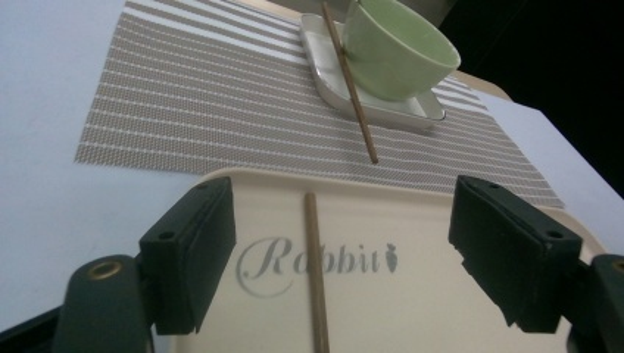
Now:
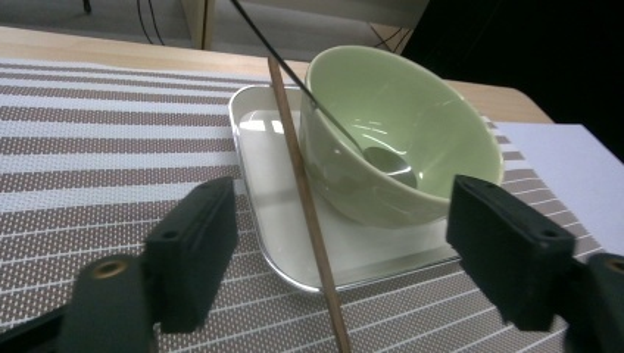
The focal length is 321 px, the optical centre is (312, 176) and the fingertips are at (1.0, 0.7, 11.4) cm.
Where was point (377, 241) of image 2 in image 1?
[387, 108]
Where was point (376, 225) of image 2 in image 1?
[388, 97]
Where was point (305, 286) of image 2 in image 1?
[342, 95]
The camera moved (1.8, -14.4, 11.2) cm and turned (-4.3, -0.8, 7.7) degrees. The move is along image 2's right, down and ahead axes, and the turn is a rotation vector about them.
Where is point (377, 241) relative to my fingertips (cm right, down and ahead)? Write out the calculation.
Same point in image 1: (387, 108)
Lens distortion: small
Corrected for the turn = (387, 108) rotated by (4.3, 0.8, -7.7) degrees = (382, 72)
Parallax in y = 72 - 241 = -169 px
Pixels from centre = 72 - 176 = -104 px
Depth = (focal length · move down - pixels from centre · move ahead) / parallax = (321 · (-14.4) - (-104) · 11.2) / (-169) = (-4622.4 - (-1164.8)) / (-169) = -3457.6 / (-169) = 20.5 cm
Right of the camera = (x - centre x) · depth / focal length = (377 - 312) · 20.5 / 321 = 4.2 cm
Down from the camera = (y - centre y) · depth / focal length = (241 - 176) · 20.5 / 321 = 4.2 cm
Offset = (right, down, depth) - fingertips = (4.2, 4.2, 20.5) - (1.0, 0.7, 11.4) = (3.2, 3.5, 9.1) cm
Between the fingers? no
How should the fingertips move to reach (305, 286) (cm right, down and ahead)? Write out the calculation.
Same point in image 1: (342, 95)
Lens distortion: small
Corrected for the turn = (342, 95) rotated by (4.3, 0.8, -7.7) degrees = (334, 65)
Parallax in y = 65 - 286 = -221 px
Pixels from centre = 65 - 176 = -111 px
Depth = (focal length · move down - pixels from centre · move ahead) / parallax = (321 · (-14.4) - (-111) · 11.2) / (-221) = (-4622.4 - (-1243.2)) / (-221) = -3379.2 / (-221) = 15.3 cm
Right of the camera = (x - centre x) · depth / focal length = (305 - 312) · 15.3 / 321 = -0.3 cm
Down from the camera = (y - centre y) · depth / focal length = (286 - 176) · 15.3 / 321 = 5.2 cm
Offset = (right, down, depth) - fingertips = (-0.3, 5.2, 15.3) - (1.0, 0.7, 11.4) = (-1.3, 4.5, 3.9) cm
Between the fingers? no
